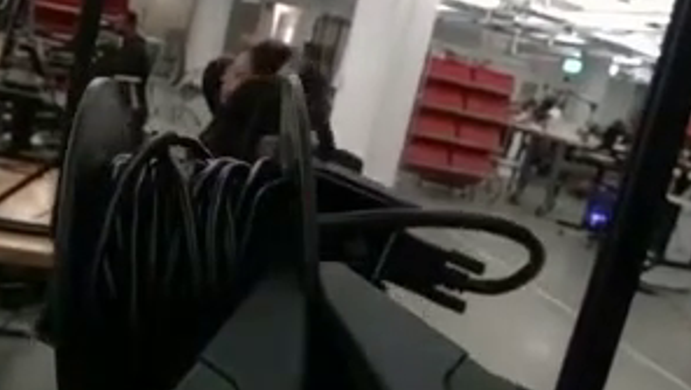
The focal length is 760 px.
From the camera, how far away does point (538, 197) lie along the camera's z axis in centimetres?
589.6

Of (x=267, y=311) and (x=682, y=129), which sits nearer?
(x=267, y=311)

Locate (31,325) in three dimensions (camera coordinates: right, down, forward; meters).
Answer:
(-1.283, 0.537, 2.962)

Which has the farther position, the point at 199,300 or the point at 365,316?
the point at 199,300

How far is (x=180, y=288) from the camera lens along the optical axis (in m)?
0.112

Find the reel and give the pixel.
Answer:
(171, 258)

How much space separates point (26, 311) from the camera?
2980mm

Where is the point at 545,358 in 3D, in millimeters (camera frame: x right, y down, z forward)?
(1043, 869, 4252)

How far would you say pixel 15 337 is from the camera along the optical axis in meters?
2.894

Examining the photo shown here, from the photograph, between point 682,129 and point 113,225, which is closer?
point 113,225

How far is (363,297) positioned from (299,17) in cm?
573.6

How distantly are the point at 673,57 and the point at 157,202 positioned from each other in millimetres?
693

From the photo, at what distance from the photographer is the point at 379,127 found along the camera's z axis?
5480 millimetres

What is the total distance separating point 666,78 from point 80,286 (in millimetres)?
700

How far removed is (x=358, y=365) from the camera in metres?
0.081

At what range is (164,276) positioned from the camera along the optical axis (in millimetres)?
112

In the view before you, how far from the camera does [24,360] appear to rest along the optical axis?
276.8 centimetres

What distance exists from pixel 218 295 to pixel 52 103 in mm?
3152
